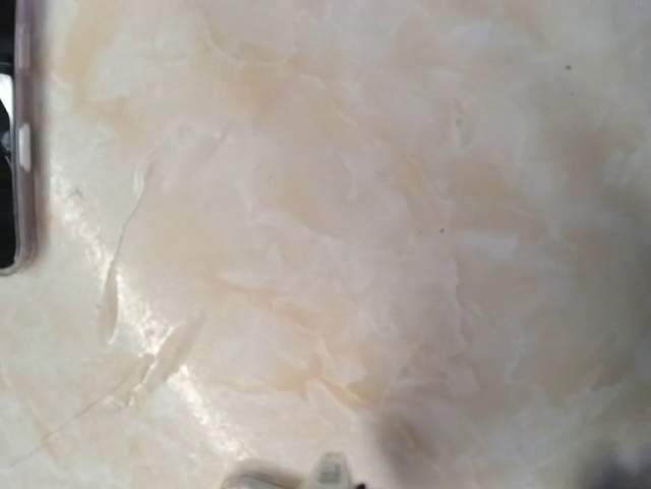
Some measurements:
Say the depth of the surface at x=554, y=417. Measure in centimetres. 20.0 centimetres
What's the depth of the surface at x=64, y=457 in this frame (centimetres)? 21.4 centimetres
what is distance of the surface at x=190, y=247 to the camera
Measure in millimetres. 202 millimetres
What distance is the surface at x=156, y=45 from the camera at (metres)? 0.196 metres
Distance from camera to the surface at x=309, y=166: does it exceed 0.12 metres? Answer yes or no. yes
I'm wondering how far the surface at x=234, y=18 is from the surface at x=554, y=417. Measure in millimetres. 208 millimetres
